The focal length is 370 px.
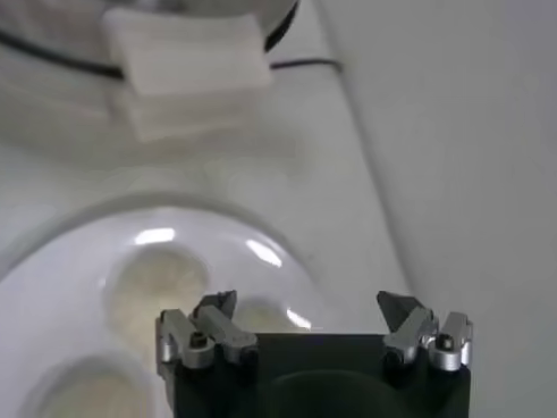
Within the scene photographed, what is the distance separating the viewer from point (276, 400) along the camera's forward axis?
0.405 feet

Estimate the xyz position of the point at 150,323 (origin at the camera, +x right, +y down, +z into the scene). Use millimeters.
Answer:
(-105, 93, 306)

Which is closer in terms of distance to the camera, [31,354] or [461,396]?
[461,396]

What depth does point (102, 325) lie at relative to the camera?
0.294m

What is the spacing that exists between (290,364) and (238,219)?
0.693ft

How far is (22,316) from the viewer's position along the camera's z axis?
269 millimetres

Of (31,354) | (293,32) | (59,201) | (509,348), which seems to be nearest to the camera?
(31,354)

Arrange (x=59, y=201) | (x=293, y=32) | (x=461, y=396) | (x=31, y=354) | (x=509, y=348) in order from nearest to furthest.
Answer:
(x=461, y=396) → (x=31, y=354) → (x=59, y=201) → (x=509, y=348) → (x=293, y=32)

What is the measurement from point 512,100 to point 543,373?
0.838ft

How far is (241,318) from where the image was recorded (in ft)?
1.089

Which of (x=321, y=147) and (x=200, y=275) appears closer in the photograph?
(x=200, y=275)

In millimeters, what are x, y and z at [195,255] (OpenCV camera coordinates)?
(-73, 40, 330)

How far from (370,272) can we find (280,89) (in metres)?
0.220

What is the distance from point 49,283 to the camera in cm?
28.0

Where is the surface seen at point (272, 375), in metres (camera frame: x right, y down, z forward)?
(-0.002, 0.062, 0.137)

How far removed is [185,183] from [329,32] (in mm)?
264

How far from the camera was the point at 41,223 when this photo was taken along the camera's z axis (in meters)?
0.302

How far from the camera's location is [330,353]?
0.150 m

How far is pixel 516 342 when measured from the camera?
1.172 feet

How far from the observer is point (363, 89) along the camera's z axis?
448mm

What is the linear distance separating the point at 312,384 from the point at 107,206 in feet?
0.763

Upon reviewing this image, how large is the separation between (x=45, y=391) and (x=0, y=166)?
6.96 inches

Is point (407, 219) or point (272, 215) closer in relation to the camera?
point (272, 215)
